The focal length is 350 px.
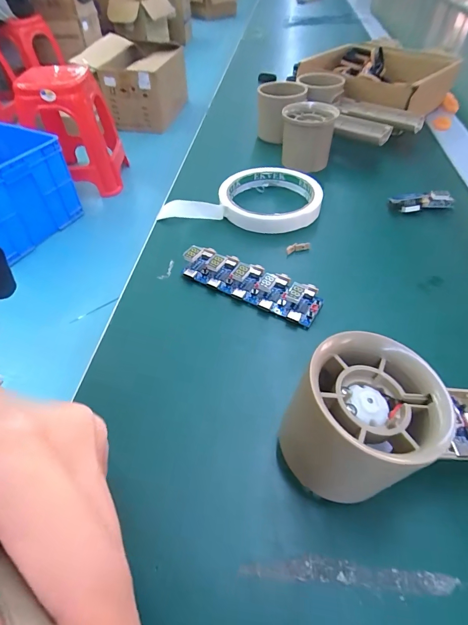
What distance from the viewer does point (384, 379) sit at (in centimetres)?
15.1

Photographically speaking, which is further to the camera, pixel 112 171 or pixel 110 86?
pixel 110 86

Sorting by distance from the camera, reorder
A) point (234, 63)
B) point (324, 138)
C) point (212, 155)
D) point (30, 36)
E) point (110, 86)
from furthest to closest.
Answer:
point (30, 36)
point (110, 86)
point (212, 155)
point (234, 63)
point (324, 138)

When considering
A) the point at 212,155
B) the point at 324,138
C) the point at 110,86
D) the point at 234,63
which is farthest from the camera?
the point at 110,86

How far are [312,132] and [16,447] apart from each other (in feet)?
1.20

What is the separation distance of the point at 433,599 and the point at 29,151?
1.51 meters

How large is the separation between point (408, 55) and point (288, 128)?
28.0 cm

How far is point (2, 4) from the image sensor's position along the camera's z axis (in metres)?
1.78

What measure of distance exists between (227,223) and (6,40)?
2541 mm

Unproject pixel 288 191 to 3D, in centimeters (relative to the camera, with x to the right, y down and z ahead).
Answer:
(5.5, -12.3, 35.3)

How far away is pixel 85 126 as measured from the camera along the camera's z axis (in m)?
1.39

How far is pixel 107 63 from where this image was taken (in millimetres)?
1746

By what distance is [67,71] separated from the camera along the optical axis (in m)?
1.45

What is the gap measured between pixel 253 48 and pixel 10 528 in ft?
3.24

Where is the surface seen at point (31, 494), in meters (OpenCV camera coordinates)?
(-0.050, 0.045, 0.086)

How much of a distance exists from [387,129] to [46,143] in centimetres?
128.2

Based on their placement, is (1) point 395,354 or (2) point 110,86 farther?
(2) point 110,86

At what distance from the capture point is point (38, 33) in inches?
77.36

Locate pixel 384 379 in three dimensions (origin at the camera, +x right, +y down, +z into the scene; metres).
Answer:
(0.066, 0.029, 0.151)

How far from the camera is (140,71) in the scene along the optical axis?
1726mm

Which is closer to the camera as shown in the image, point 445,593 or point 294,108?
point 445,593

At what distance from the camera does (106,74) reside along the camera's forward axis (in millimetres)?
1713

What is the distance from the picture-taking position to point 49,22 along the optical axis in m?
1.94
